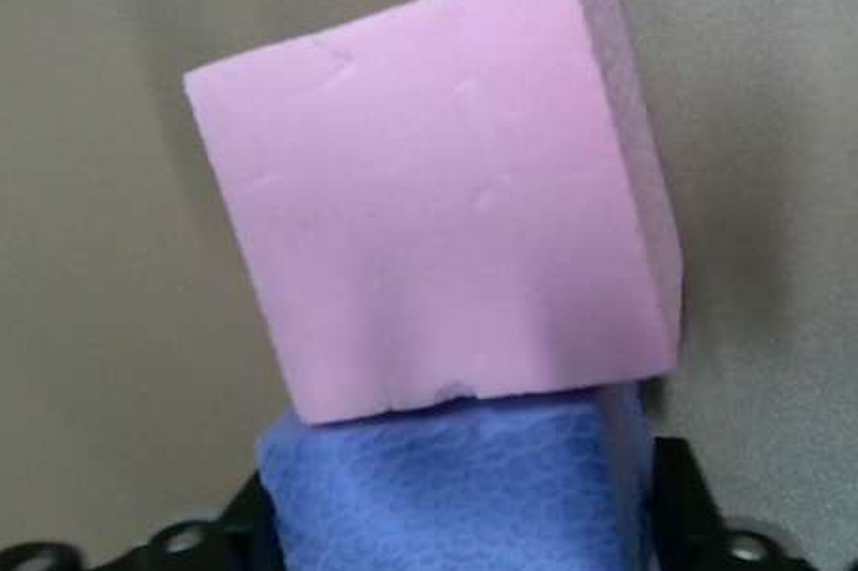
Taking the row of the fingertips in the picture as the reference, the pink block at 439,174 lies above it.
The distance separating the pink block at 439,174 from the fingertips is 9 centimeters.
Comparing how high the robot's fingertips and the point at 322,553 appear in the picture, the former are higher.
